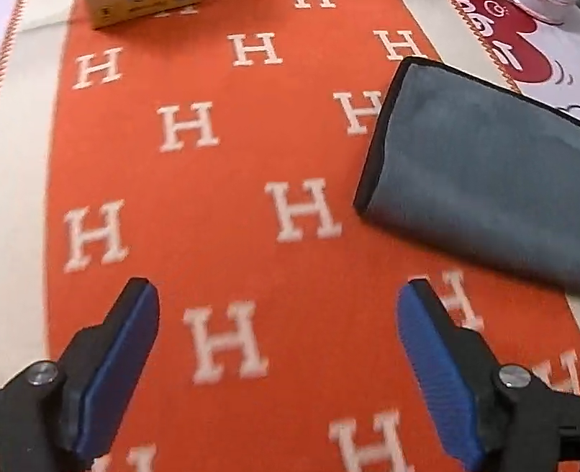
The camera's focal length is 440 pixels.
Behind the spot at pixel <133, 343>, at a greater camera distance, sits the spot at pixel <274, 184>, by nine inches.
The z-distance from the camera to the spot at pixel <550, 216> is twelve inches.
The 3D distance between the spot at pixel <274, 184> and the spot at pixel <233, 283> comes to three inches.
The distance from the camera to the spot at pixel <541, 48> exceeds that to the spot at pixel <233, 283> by six inches.
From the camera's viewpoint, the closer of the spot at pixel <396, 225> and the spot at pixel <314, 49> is the spot at pixel <396, 225>.
